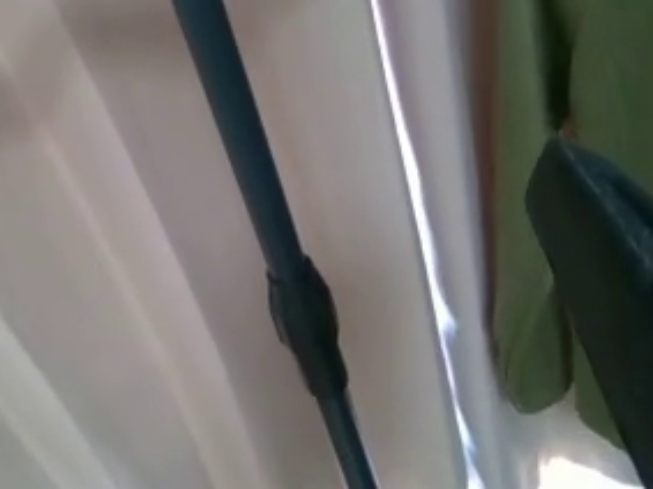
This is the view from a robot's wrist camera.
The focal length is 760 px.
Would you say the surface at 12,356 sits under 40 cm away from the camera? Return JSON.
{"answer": false}
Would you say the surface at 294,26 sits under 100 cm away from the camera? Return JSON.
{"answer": true}
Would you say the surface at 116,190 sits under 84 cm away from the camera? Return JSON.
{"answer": true}
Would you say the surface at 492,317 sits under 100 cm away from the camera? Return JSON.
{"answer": true}
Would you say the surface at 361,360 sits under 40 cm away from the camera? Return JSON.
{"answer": false}
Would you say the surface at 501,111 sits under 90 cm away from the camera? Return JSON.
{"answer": true}
